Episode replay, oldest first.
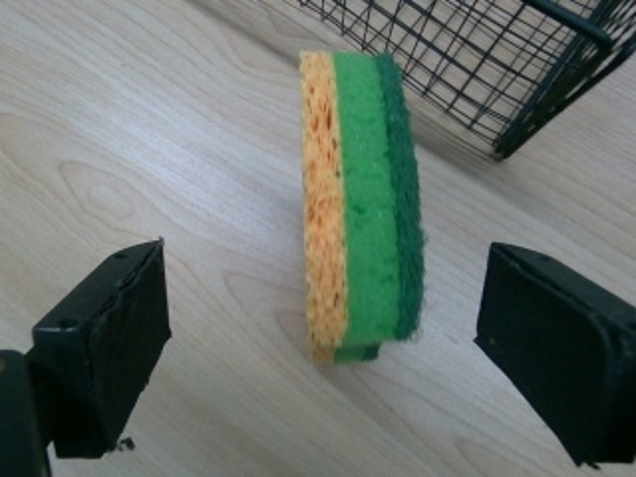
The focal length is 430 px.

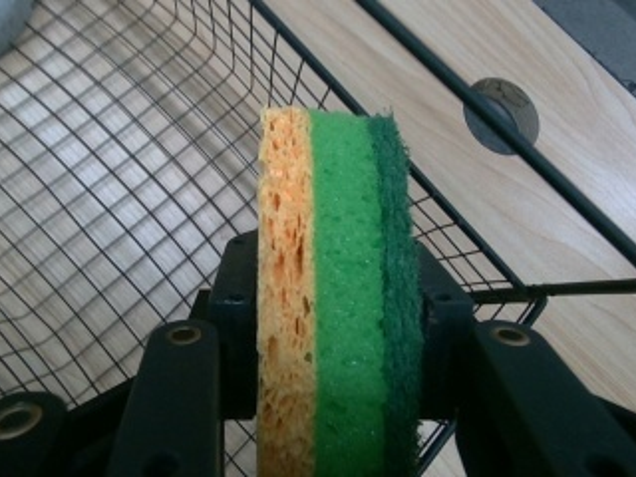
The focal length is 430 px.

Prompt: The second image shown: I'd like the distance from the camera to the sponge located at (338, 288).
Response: 2.7 inches

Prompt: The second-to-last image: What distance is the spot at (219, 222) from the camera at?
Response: 7.7 inches

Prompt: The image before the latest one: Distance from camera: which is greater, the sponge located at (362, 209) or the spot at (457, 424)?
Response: the spot at (457, 424)

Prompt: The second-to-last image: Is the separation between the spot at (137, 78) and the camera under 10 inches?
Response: yes

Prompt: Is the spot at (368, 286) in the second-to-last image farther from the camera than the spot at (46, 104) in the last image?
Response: no

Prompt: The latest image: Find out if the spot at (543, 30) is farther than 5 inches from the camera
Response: yes

